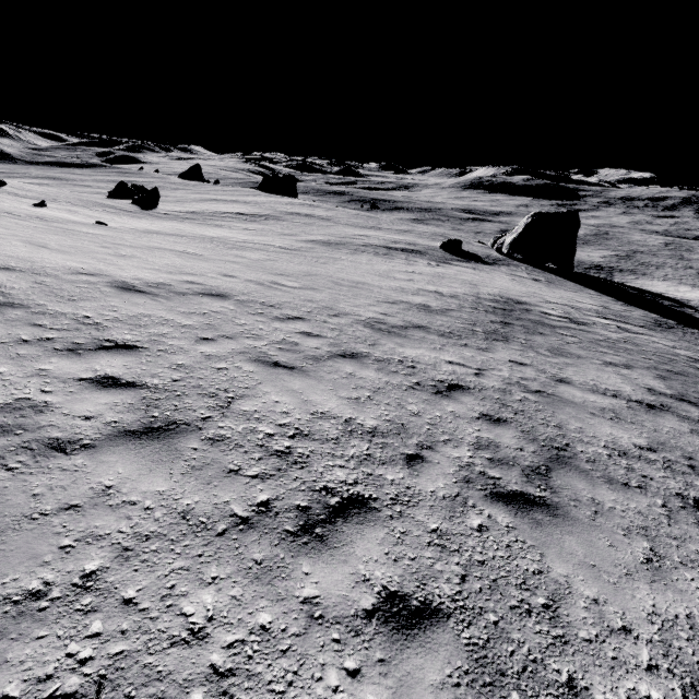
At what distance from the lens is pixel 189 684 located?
2.06 m

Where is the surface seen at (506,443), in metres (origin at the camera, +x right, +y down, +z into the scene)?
(2.56, 1.54, 5.70)

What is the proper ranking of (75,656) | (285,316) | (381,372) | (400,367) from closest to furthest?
1. (75,656)
2. (381,372)
3. (400,367)
4. (285,316)

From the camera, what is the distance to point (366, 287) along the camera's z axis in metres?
15.0

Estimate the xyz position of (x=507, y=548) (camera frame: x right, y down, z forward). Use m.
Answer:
(1.67, 2.11, 3.70)

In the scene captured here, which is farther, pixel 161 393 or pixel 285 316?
pixel 285 316

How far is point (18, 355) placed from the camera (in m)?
4.40

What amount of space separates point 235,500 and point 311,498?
751 mm

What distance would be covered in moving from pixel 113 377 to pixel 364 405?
3504 millimetres

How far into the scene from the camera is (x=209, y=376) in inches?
203

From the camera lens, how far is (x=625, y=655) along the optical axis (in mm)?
3006

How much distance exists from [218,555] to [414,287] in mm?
15640

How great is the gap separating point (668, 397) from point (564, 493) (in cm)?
786

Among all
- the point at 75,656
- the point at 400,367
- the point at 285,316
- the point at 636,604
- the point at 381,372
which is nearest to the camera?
the point at 75,656

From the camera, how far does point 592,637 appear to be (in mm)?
3072

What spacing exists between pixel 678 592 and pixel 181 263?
519 inches

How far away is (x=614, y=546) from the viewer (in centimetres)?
422

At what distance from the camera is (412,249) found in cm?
3275

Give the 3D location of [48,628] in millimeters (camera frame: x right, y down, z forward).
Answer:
(-1794, 1664, 2084)

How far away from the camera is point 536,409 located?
713cm

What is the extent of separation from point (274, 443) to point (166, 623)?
2010 mm

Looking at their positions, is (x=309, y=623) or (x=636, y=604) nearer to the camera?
(x=309, y=623)

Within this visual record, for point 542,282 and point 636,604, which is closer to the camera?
point 636,604
